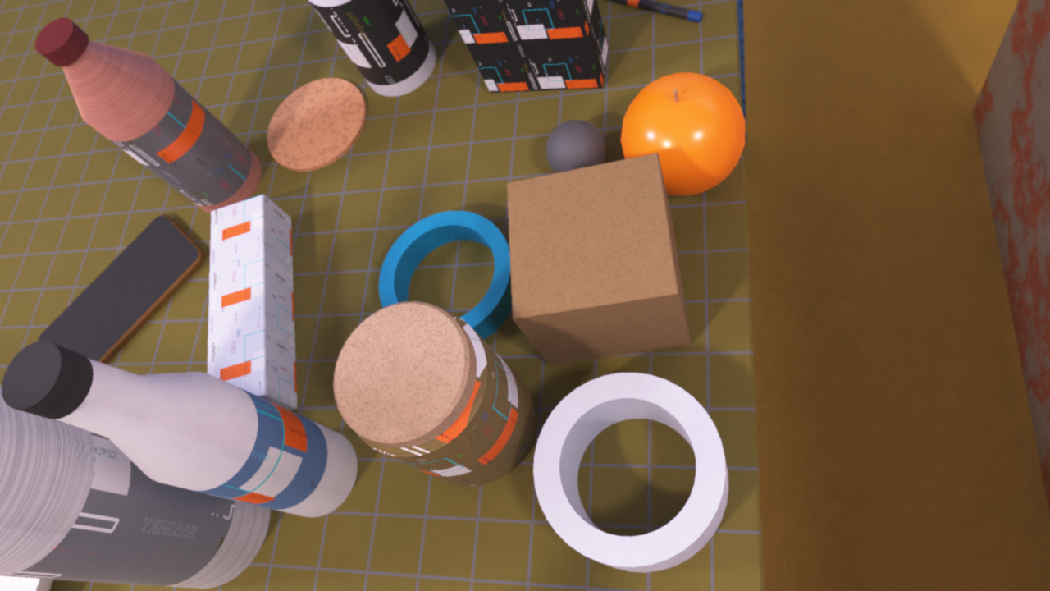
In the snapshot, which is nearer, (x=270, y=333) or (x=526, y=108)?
(x=270, y=333)

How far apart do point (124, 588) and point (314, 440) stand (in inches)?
7.83

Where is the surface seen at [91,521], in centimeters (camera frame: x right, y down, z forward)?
(-22.0, 11.5, 37.6)

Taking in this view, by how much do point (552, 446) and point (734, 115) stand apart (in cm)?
23.5

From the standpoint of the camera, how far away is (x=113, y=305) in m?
0.619

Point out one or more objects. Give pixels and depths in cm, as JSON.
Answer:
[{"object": "box", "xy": [596, 262], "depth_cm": 42.1}]

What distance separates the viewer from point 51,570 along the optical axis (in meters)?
0.378

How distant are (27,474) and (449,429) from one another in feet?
0.640

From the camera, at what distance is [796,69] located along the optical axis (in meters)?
1.255

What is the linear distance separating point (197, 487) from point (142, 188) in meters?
0.389

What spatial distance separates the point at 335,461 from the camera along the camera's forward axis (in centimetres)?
48.2

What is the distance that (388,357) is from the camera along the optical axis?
0.393 m

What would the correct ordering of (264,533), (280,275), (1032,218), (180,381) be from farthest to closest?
(1032,218), (280,275), (264,533), (180,381)

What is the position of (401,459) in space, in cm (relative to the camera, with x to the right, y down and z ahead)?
(-6.6, 8.8, 39.8)

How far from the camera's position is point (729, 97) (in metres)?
0.469

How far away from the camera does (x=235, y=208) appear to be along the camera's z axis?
1.900 feet

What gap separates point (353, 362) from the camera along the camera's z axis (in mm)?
398

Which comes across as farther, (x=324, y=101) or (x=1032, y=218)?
(x=1032, y=218)
